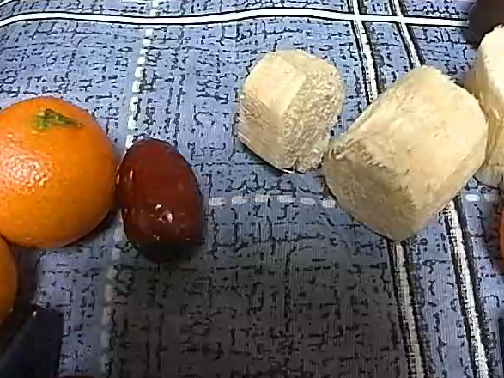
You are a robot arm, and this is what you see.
Question: Does a leftward nudge carry the red date toward the centre or away from the centre of the image?
Answer: away from the centre

Question: Of the two upright gridlines in a rule-of-thirds overlay, which one, right or left, is more distant from the red date?
Answer: right

